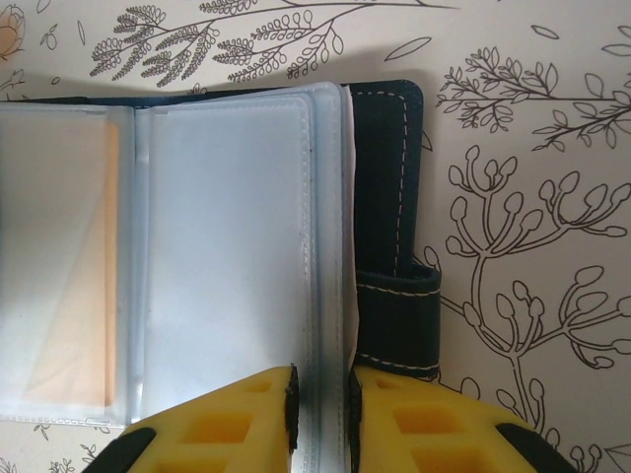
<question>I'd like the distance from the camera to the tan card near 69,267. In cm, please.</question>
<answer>Approximately 11.7 cm.</answer>
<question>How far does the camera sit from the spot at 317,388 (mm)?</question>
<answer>90 mm or so.</answer>
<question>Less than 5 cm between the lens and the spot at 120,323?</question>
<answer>no</answer>
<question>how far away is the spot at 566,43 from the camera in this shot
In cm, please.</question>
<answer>About 7.8 cm.</answer>
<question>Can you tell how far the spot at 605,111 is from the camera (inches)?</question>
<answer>Looks like 3.0 in.</answer>
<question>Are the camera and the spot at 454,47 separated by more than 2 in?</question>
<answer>yes</answer>
